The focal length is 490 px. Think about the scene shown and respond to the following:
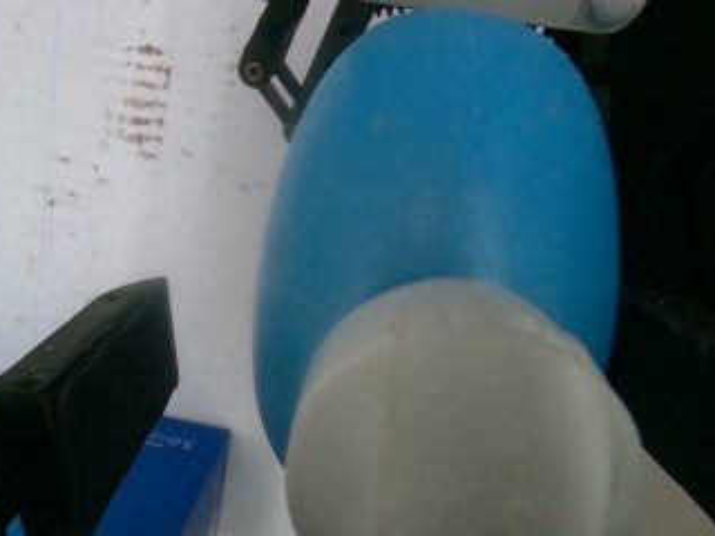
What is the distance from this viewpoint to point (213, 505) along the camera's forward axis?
13.65 inches

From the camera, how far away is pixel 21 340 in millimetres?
348

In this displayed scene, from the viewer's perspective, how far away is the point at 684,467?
7.5cm

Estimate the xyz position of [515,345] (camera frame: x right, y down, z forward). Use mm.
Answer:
(17, 8, 54)

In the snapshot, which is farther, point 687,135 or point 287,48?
point 687,135

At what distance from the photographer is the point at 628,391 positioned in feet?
0.277

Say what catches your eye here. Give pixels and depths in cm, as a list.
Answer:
- white cap (456,412): 5.2 cm

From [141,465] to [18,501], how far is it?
0.276 metres

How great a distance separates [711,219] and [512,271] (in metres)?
0.409

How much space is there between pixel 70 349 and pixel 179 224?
0.277 m

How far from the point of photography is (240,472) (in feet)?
1.224

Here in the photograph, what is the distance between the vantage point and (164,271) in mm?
337

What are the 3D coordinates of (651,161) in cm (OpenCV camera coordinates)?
(23.6, -8.6, 40.1)

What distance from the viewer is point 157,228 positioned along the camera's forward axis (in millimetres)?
330

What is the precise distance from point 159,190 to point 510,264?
0.999 feet

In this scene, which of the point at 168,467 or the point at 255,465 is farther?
the point at 255,465

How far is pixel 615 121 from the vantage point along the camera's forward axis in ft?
1.354

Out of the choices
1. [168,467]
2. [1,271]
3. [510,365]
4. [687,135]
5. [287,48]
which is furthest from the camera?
[687,135]
